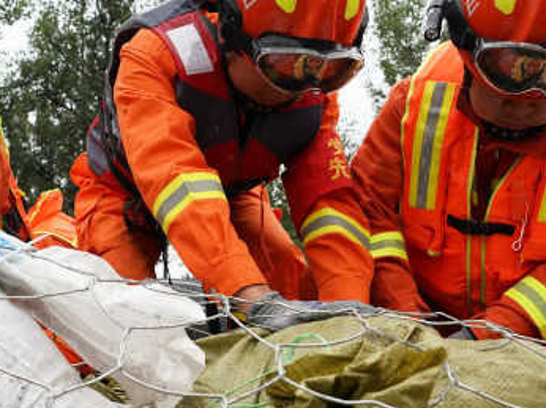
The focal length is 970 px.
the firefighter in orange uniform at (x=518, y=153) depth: 1.50 m.
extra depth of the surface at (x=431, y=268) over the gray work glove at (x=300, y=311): 0.47 m.
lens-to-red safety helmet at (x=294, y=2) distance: 1.41 m.
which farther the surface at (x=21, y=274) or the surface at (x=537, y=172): The surface at (x=537, y=172).
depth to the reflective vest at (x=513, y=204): 1.51 m.
